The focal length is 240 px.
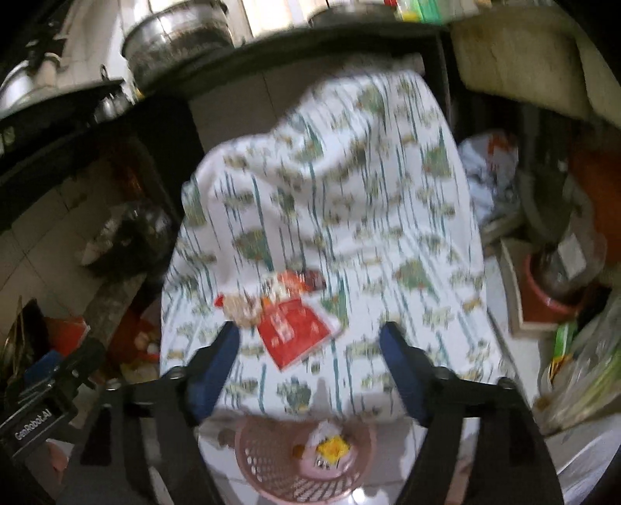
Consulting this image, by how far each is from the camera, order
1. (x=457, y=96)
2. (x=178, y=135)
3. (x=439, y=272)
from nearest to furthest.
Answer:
(x=439, y=272), (x=457, y=96), (x=178, y=135)

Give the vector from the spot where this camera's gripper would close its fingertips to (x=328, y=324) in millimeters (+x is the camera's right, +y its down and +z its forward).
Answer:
(25, 53, 201)

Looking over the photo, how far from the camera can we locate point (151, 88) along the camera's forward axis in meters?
0.322

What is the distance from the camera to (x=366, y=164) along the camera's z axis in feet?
1.277

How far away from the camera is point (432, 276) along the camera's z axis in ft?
1.248

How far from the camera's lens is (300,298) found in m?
0.404

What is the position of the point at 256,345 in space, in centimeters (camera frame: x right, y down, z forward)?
(-8.5, 13.3, 35.4)

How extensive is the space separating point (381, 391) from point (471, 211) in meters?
0.374

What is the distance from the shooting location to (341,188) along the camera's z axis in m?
0.382

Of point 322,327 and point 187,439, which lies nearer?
point 187,439

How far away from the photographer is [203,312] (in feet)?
1.426

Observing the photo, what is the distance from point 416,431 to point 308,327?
0.426m

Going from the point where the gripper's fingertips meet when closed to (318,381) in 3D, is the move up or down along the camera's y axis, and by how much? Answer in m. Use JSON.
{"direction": "down", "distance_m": 0.122}

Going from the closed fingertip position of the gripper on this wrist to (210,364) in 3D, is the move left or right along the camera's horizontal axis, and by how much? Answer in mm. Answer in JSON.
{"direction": "left", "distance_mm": 39}

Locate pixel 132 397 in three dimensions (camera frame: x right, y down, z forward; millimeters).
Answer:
(-63, 48, 56)

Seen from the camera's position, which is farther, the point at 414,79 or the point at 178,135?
the point at 178,135

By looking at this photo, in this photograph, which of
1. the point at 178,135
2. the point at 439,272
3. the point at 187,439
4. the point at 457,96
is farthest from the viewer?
the point at 178,135

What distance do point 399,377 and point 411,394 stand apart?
0.041 ft

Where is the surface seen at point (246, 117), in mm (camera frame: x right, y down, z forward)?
(-220, -494, 689)

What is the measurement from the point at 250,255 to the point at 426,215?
367mm

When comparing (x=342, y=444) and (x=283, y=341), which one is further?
(x=342, y=444)

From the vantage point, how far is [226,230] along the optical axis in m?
0.399

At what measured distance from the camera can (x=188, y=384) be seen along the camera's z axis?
2.71 inches

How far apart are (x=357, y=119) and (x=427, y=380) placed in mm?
412

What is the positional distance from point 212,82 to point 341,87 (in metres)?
0.411

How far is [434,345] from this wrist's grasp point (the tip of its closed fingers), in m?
0.245

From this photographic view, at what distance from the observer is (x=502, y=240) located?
518mm
